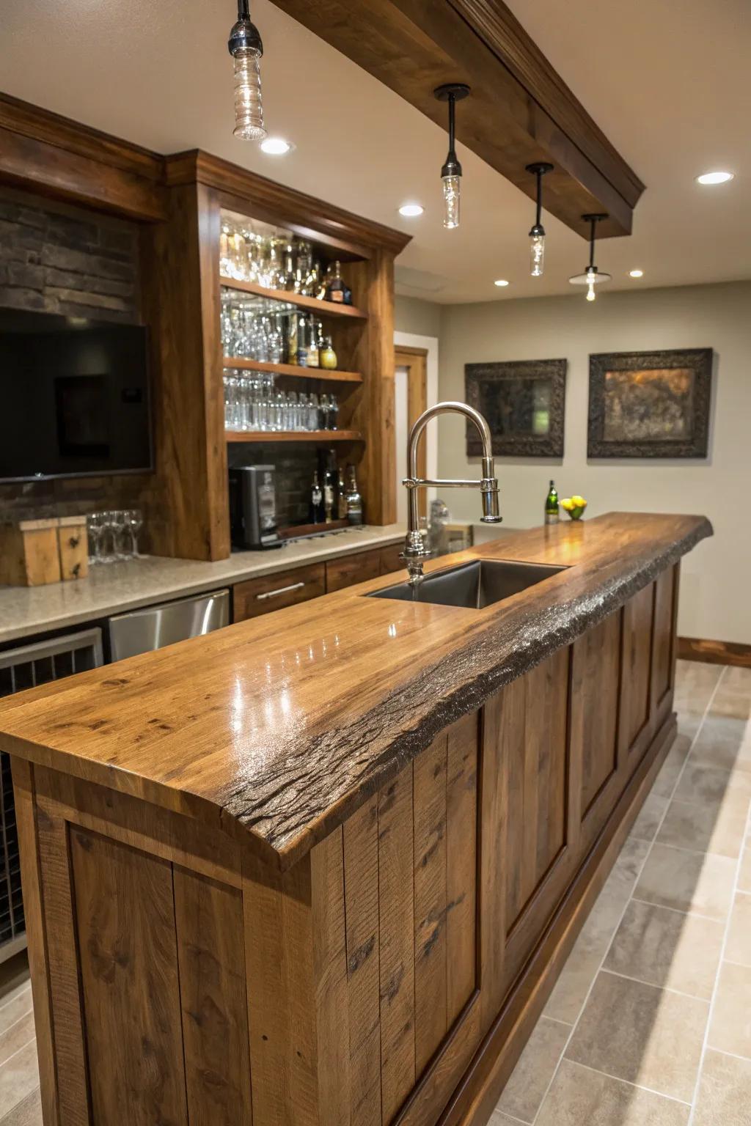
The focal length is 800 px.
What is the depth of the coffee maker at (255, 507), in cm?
367.8
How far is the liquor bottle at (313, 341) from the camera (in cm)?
426.6
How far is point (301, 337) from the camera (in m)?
4.133
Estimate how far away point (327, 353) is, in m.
4.301
